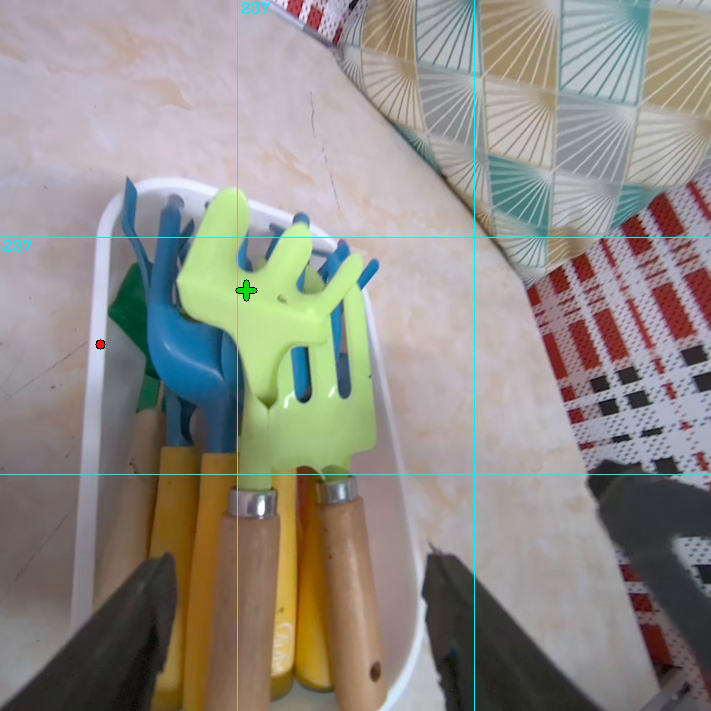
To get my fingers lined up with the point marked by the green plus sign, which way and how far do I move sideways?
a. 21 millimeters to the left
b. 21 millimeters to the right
a. 21 millimeters to the left
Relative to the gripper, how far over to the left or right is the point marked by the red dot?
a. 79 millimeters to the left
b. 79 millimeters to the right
a. 79 millimeters to the left
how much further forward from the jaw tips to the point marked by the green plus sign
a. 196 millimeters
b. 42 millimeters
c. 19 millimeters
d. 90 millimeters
d. 90 millimeters
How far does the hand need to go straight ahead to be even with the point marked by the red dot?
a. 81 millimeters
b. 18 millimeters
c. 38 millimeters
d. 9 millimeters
a. 81 millimeters
